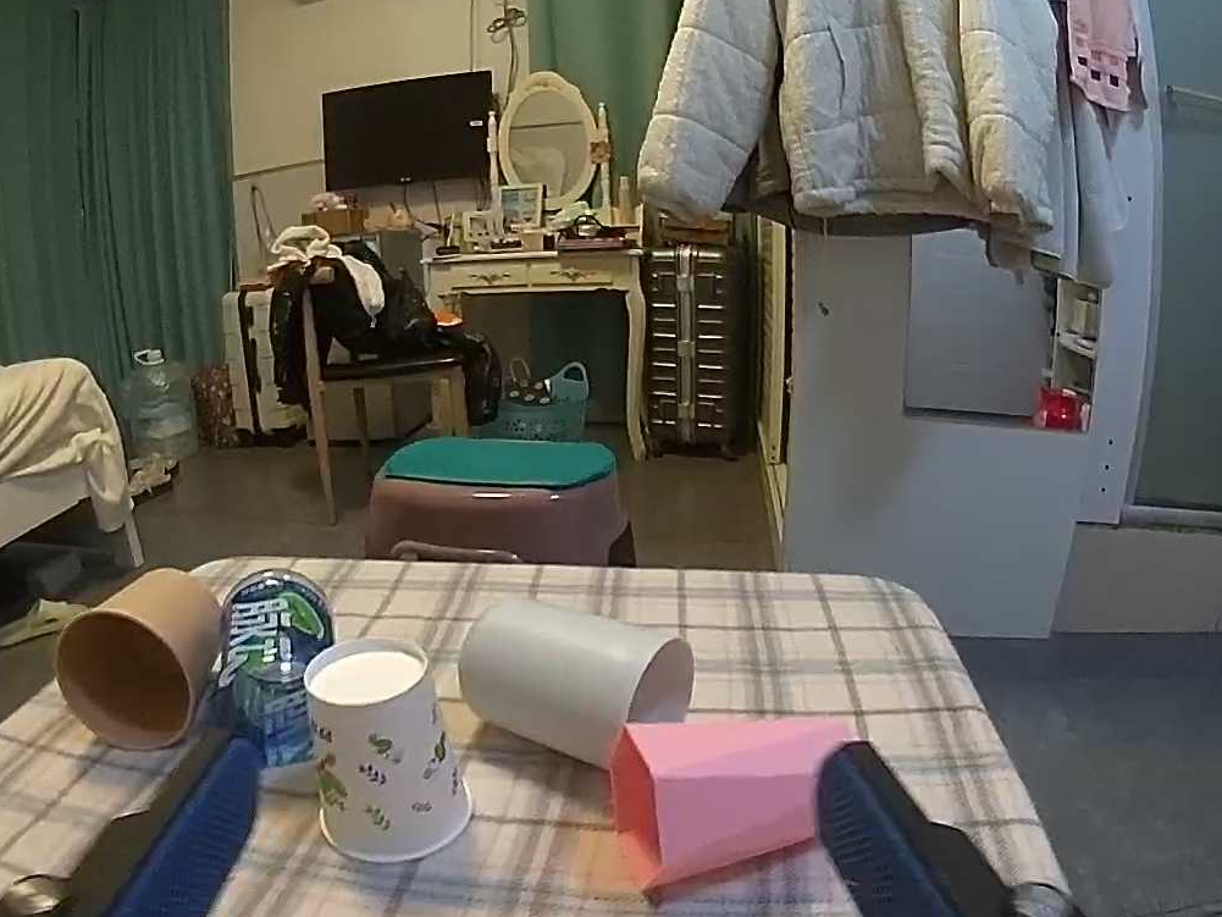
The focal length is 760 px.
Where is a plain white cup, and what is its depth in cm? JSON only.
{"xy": [573, 679], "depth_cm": 33.1}
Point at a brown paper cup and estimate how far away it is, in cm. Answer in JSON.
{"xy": [139, 675], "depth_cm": 42.2}
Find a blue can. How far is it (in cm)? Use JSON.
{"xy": [274, 679], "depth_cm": 34.1}
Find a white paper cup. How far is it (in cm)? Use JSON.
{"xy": [386, 752], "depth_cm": 28.6}
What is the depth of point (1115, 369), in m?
1.096
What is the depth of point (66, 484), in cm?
156.5
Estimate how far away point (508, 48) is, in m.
2.460
